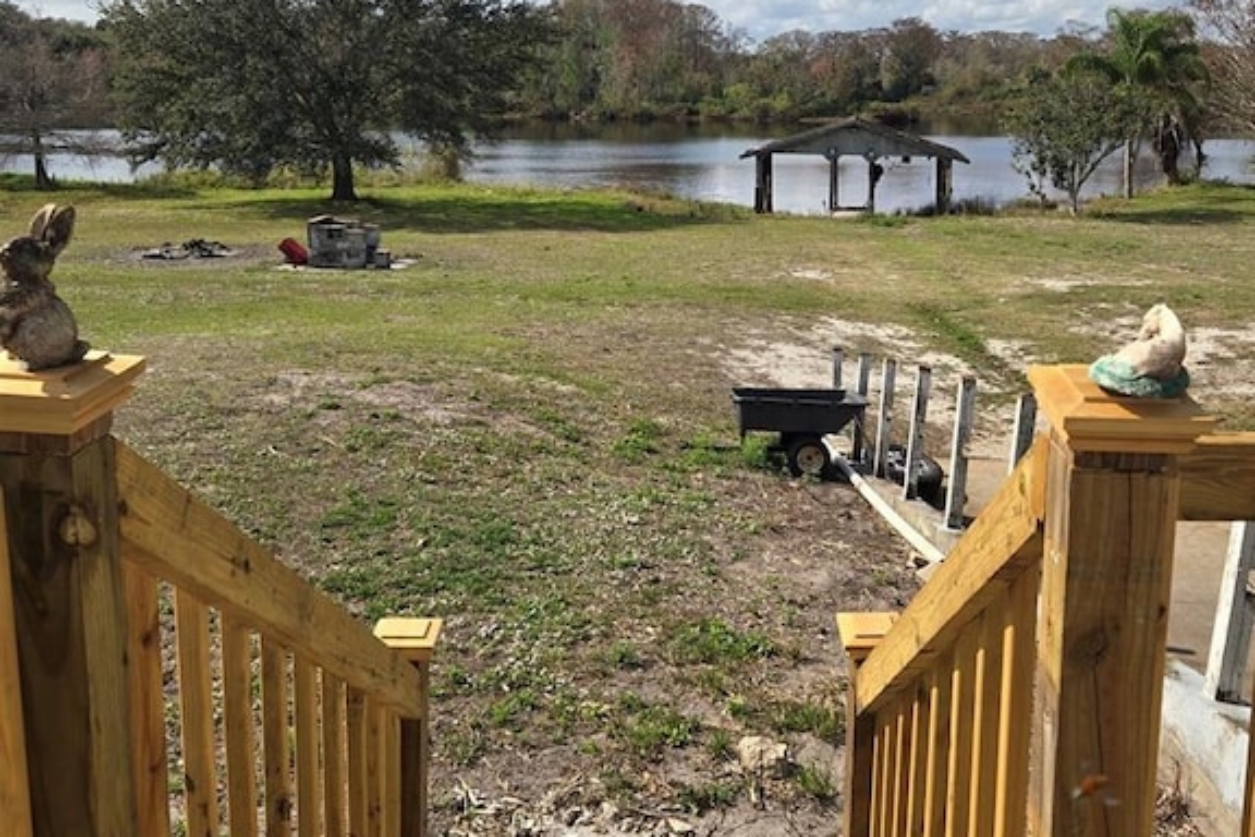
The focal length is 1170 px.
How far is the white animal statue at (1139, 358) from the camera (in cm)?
136.6
